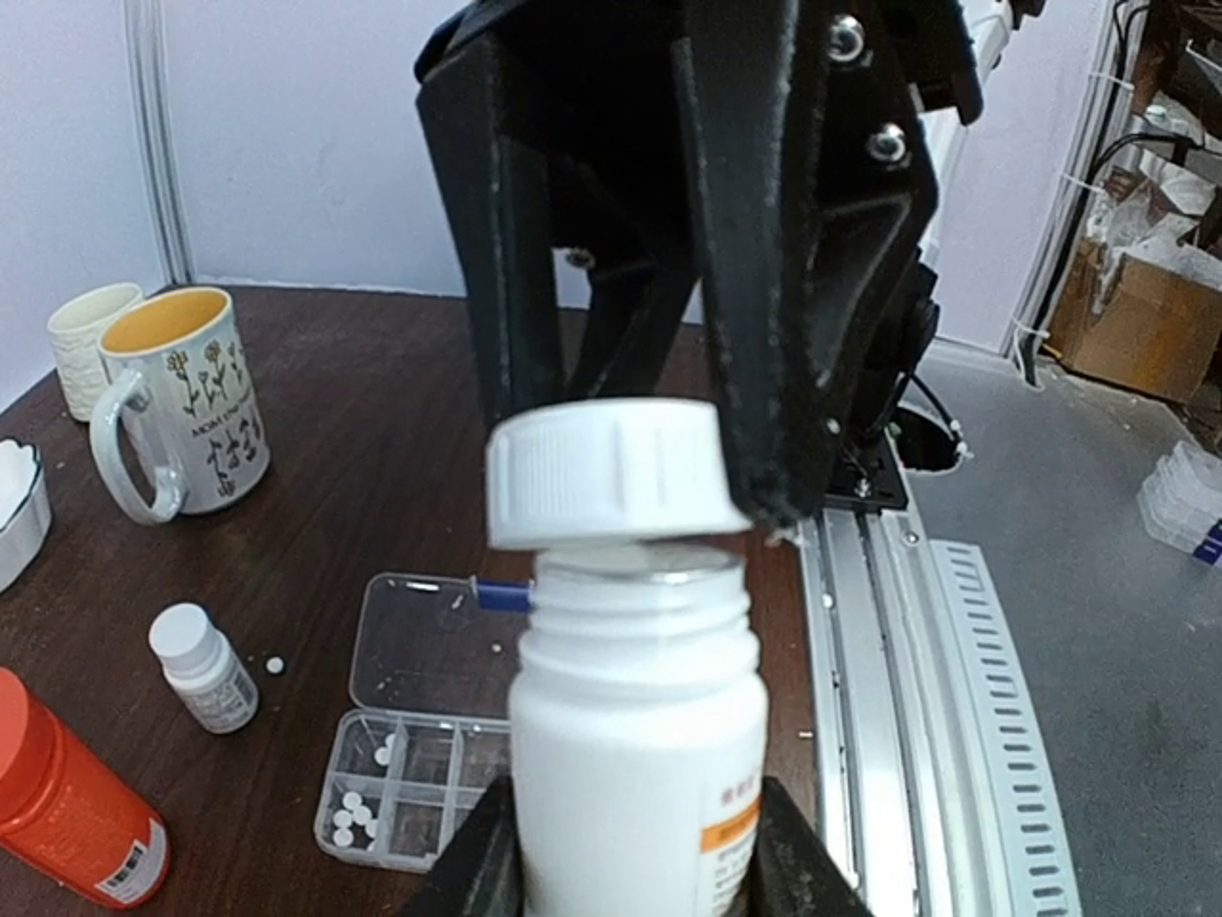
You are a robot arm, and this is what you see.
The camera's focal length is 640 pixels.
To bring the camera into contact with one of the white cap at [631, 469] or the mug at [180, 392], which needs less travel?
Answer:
the white cap
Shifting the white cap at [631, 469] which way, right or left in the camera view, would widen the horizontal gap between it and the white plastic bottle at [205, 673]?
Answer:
right
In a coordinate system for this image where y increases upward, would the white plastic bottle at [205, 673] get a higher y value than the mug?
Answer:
no
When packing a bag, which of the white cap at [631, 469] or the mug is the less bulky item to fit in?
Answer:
the white cap
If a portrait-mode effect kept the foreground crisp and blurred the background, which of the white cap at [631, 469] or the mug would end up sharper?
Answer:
the white cap
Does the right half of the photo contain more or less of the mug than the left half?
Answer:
less
